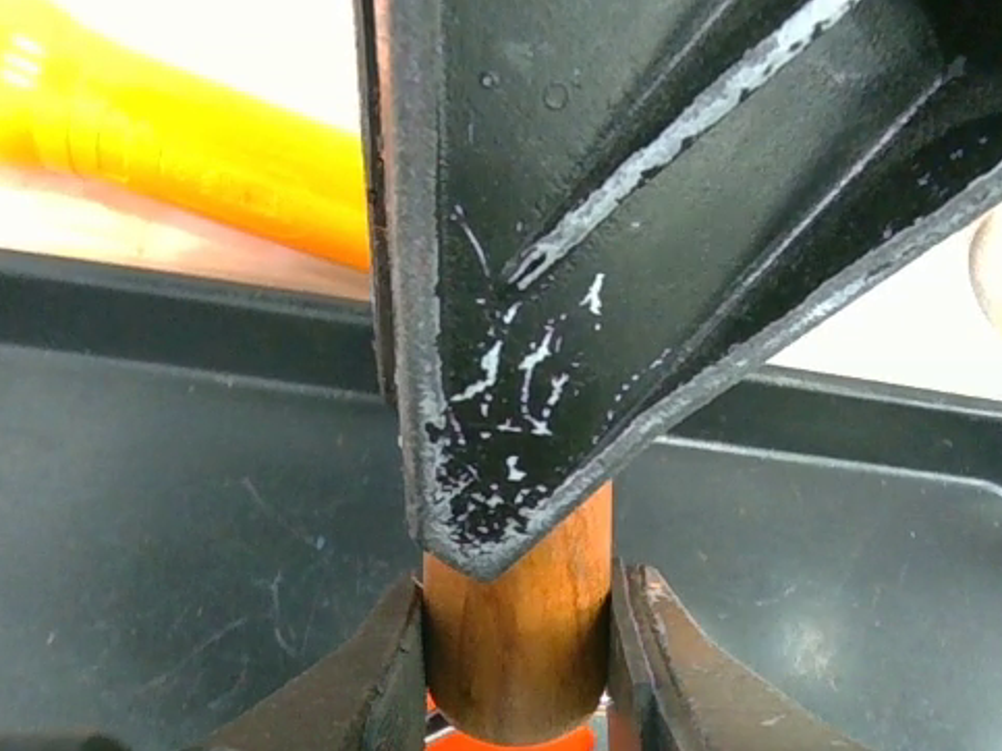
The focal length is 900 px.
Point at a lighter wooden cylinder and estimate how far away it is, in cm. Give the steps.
Location: (515, 627)
Edge pixels: (428, 614), (606, 614)
Size in the image = 606 − 428 = 178 px
Actual size ≈ 2.5 cm
Distance = focal length × actual size / size in the image = 900 × 2.5 / 178 = 12.6 cm
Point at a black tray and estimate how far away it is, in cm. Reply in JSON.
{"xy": [44, 525], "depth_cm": 21.2}
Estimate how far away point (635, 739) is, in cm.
10.6
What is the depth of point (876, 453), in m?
0.25
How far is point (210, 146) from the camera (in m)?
0.22
